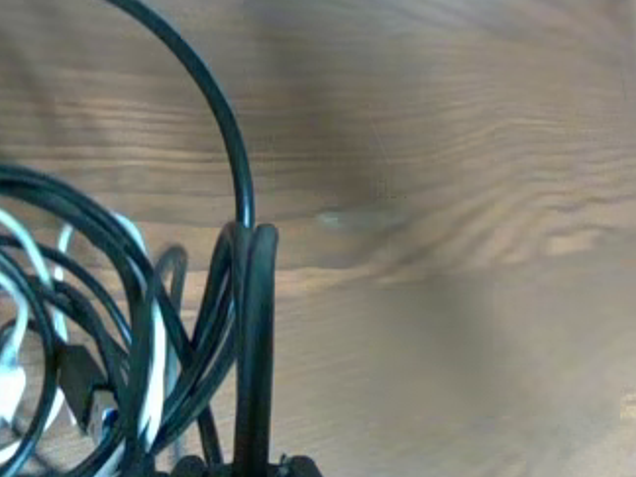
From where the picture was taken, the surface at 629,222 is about 0.721 metres away.
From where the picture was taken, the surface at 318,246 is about 0.402 metres away.
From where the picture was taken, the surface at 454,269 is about 0.496 metres away.
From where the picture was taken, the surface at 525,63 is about 0.602 metres away.
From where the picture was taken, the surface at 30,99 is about 0.285 metres away.
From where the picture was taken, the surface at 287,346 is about 0.375 metres away.
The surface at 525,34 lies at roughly 0.607 metres from the camera.
